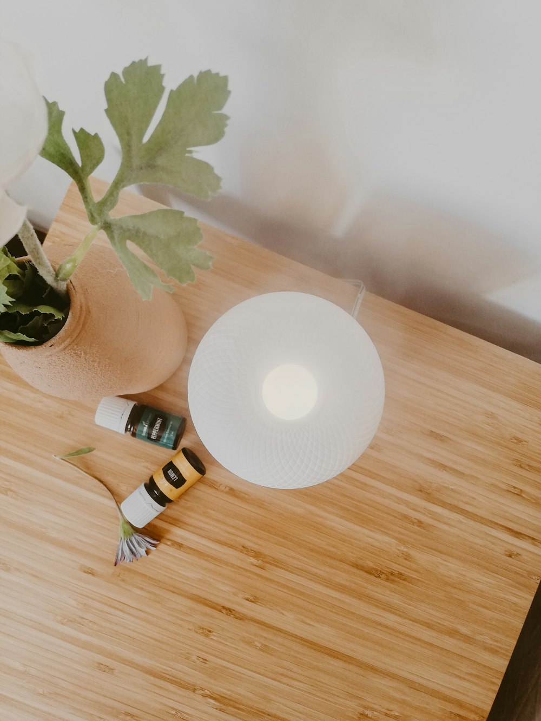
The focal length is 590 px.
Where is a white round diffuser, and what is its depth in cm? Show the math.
Location: (285, 390)
Opposite edges: (202, 439), (371, 341)
Apparent span = sqrt((371 - 202)**2 + (439 - 341)**2) = 195 px
Physical span ~ 10.1 cm
Distance from the camera = focal length * physical span / apparent span = 590 * 10.1 / 195 = 30.6 cm
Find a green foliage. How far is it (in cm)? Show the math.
Location: (147, 166)
Opposite edges: (138, 291), (158, 66)
Apparent span = sqrt((158 - 138)**2 + (291 - 66)**2) = 226 px
Physical span ~ 9.2 cm
Distance from the camera = focal length * physical span / apparent span = 590 * 9.2 / 226 = 24.0 cm
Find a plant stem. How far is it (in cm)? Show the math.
Location: (40, 259)
Opposite edges: (21, 225), (64, 298)
Apparent span = sqrt((64 - 21)**2 + (298 - 225)**2) = 85 px
Physical span ~ 3.5 cm
Distance from the camera = focal length * physical span / apparent span = 590 * 3.5 / 85 = 24.3 cm
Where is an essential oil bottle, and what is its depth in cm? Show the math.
Location: (140, 421)
Opposite edges: (97, 408), (183, 434)
Apparent span = sqrt((183 - 97)**2 + (434 - 408)**2) = 90 px
Physical span ~ 6.3 cm
Distance from the camera = focal length * physical span / apparent span = 590 * 6.3 / 90 = 41.3 cm
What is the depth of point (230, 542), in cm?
42.2
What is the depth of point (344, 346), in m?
0.308
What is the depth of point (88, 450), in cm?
41.8
